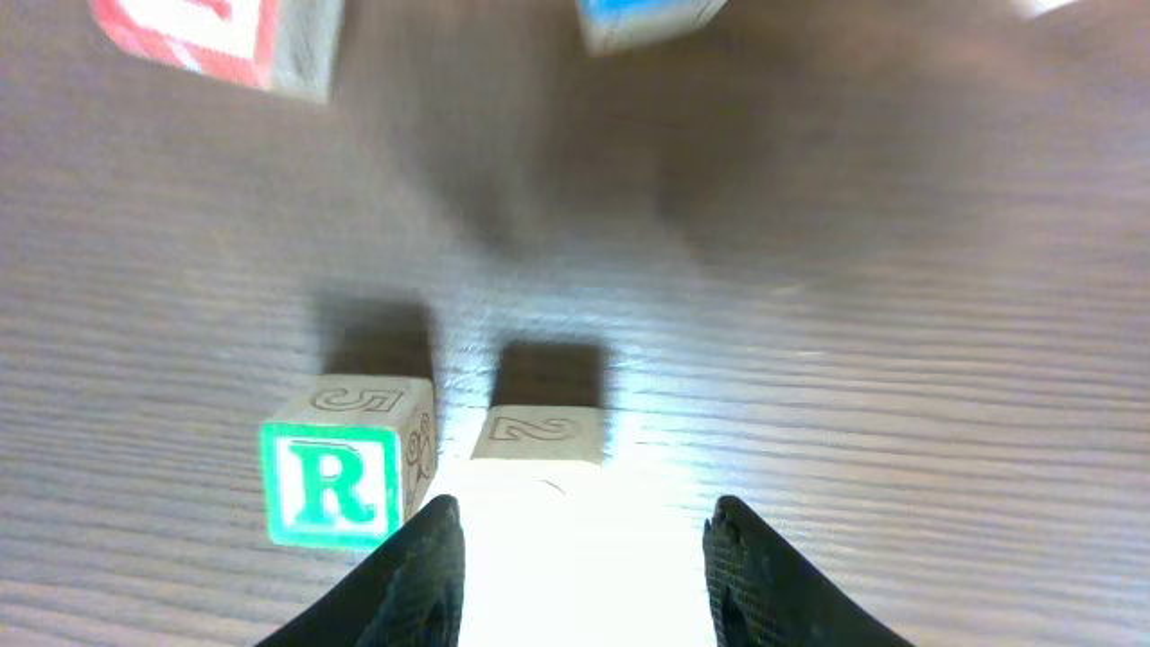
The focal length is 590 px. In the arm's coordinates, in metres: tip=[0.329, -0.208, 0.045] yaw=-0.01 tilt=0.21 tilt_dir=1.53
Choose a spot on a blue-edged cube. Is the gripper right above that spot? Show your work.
Blue-edged cube: at (349, 437)
Spot straight below the gripper: (574, 441)
Gap right in the image ≈ -0.046 m
Gap up in the image ≈ 0.003 m
Image right, in the arm's axes = (cos(yaw), sin(yaw)) = (cos(-0.01), sin(-0.01)) = (1.000, -0.010)
Image up, in the arm's axes = (-sin(yaw), cos(yaw)) = (0.010, 1.000)
Move = gap right · image right + gap up · image up = -0.046 · (1.000, -0.010) + 0.003 · (0.010, 1.000) = (-0.046, 0.003) m
New position = tip + move = (0.329, -0.208) + (-0.046, 0.003) = (0.283, -0.205) m
Length of the move = √((-0.046)² + 0.003²) = 0.046 m
Lined up (within 0.02 m)? 0.046 ≥ 0.02, so no
